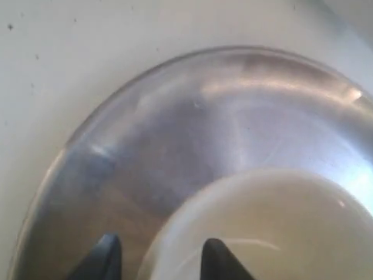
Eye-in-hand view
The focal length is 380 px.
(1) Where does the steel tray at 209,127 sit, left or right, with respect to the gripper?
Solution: Right
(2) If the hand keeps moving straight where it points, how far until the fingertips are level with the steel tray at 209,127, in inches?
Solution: 3.5 inches
